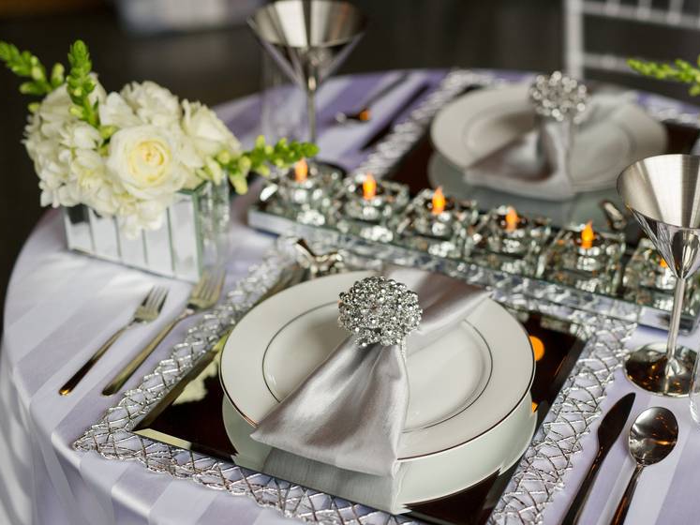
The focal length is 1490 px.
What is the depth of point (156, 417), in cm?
126.9
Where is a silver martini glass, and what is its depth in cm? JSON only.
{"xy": [685, 240], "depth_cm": 123.7}
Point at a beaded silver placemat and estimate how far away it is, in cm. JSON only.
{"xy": [359, 517], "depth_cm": 118.3}
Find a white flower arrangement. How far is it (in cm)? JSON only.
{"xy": [127, 142], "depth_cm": 135.4}
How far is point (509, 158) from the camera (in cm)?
161.2
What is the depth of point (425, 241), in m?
1.511
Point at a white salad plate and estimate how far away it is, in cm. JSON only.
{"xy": [440, 383], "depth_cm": 128.0}
